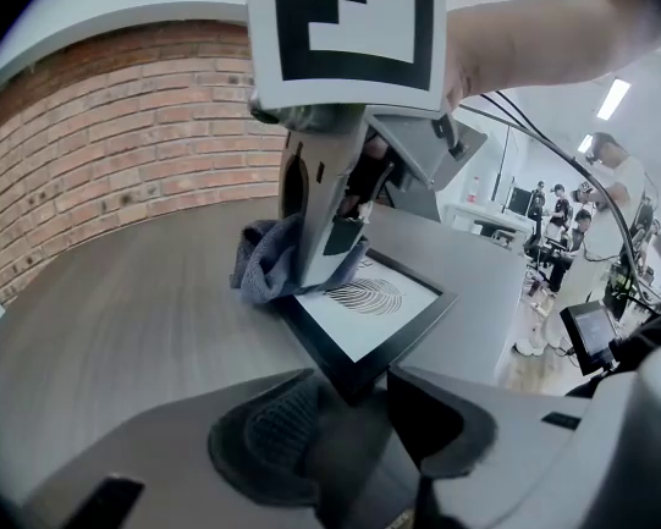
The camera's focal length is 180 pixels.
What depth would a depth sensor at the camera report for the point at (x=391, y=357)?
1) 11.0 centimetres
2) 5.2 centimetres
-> 1)
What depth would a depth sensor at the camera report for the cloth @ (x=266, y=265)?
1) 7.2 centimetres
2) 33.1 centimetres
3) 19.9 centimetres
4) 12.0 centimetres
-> 4)
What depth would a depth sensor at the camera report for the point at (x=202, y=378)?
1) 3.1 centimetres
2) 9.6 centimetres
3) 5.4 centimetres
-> 2)
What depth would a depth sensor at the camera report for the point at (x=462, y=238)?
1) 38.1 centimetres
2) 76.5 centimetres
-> 1)
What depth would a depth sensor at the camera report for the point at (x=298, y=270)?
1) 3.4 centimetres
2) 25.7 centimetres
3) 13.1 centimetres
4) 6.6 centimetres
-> 3)
